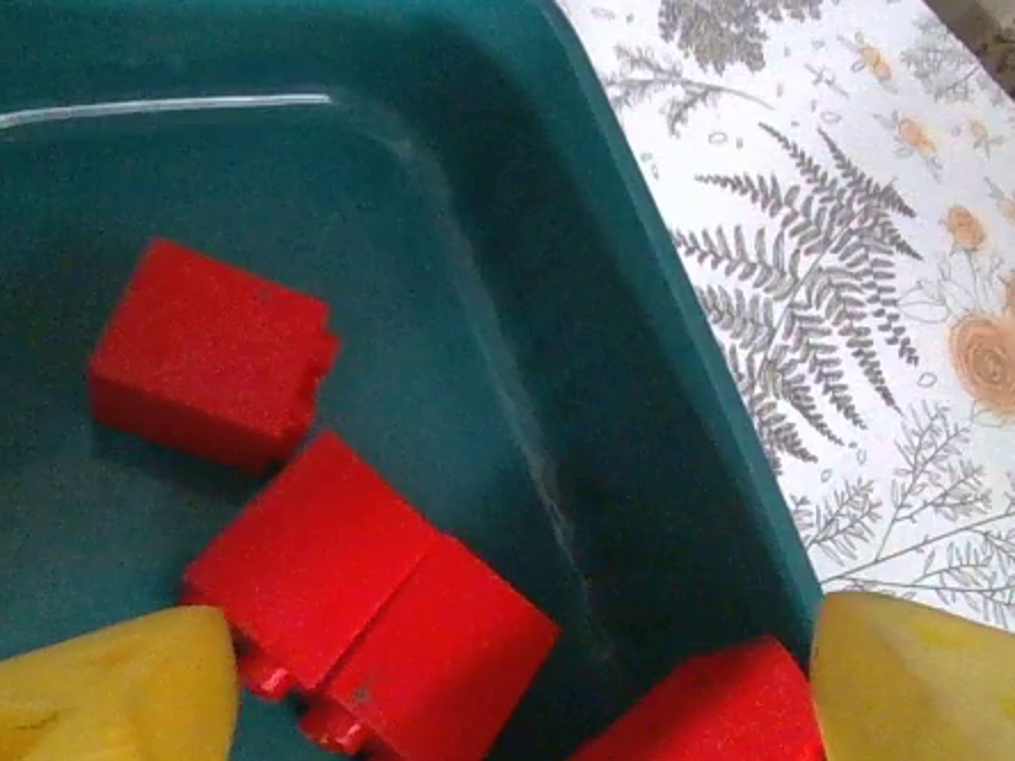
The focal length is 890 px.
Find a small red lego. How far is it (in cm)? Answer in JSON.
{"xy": [211, 362], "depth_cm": 17.7}
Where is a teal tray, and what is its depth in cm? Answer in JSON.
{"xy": [37, 71], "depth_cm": 20.3}
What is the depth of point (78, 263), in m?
0.205
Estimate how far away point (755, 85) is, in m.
0.330
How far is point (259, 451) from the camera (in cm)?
18.5
